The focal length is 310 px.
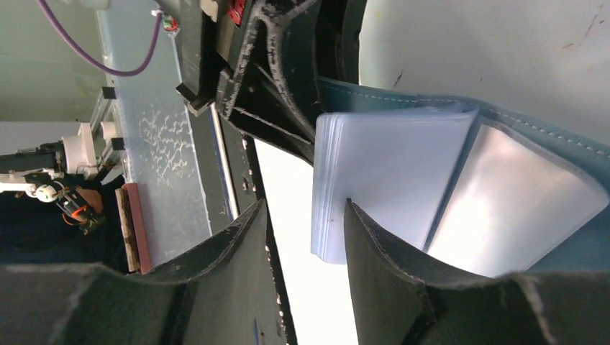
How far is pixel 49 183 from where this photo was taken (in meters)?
0.847

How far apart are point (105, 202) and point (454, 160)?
110.1 cm

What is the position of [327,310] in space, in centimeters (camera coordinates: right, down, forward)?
(1.7, 11.8, 26.3)

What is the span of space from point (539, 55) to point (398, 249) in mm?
117

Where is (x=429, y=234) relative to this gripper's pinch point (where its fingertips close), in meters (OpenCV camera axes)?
(0.070, 0.018, 0.025)

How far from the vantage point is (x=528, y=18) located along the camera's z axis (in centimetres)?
13.8

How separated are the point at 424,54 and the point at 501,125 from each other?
61 mm

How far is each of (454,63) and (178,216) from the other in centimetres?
45.6

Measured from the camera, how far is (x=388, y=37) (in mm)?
191

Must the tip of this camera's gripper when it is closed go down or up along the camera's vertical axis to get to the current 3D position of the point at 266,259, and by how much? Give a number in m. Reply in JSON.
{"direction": "down", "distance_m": 0.073}

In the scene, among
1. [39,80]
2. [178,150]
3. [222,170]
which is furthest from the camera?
[39,80]

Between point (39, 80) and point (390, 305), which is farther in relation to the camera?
point (39, 80)

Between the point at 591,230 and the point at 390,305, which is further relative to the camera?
the point at 591,230

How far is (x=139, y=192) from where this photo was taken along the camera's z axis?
2.143 feet

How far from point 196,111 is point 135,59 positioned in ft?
1.711

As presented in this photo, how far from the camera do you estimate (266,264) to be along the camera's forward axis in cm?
32.3

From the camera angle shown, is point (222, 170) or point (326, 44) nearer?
point (326, 44)

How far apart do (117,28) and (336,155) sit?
72.1 cm

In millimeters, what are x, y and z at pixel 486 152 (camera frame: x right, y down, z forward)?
(85, -10, 146)

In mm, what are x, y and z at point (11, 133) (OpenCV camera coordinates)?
(-1632, -216, 1691)

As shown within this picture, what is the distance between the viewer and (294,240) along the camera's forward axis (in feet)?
0.936

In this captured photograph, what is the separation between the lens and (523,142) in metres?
0.138

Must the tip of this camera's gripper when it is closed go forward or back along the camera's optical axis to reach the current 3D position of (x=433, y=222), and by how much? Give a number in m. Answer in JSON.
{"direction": "forward", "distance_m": 0.019}

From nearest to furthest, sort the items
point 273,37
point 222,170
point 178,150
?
point 273,37, point 222,170, point 178,150

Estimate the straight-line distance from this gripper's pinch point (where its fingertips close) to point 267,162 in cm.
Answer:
16.1

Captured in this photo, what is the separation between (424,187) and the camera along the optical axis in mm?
151

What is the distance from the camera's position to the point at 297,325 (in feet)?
0.980
